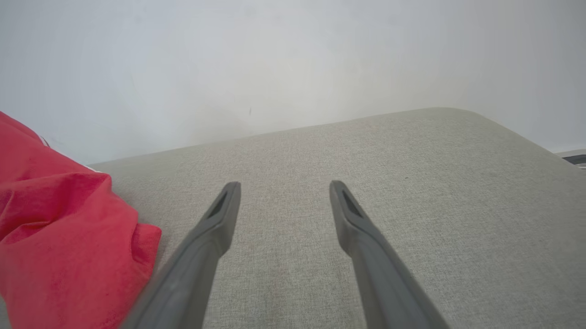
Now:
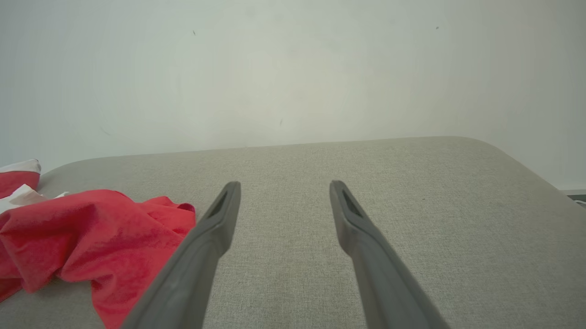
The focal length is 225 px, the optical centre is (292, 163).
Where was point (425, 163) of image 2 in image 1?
[405, 138]
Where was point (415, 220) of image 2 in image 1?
[399, 203]
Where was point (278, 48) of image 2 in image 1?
[234, 28]
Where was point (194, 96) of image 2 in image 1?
[149, 92]
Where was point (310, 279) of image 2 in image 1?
[274, 293]
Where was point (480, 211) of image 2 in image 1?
[471, 184]
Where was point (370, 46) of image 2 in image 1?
[335, 18]
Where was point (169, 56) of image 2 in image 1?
[113, 49]
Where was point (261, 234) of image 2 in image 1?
hidden
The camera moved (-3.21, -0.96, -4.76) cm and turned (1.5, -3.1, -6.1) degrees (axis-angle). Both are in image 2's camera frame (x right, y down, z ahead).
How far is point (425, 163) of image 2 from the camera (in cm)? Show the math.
Same point in image 1: (405, 138)
Lens distortion: small
Corrected for the turn = (405, 138) rotated by (-1.5, 3.1, 6.1) degrees = (422, 156)
Disparity in y = 156 - 163 = -7 px, too small to triangulate
Estimated depth ≈ 36.4 cm
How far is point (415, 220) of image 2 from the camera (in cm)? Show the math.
Same point in image 1: (399, 203)
Lens distortion: small
Corrected for the turn = (399, 203) rotated by (-1.5, 3.1, 6.1) degrees = (410, 222)
Disparity in x = 410 - 415 = -5 px, too small to triangulate
Estimated depth ≈ 26.2 cm
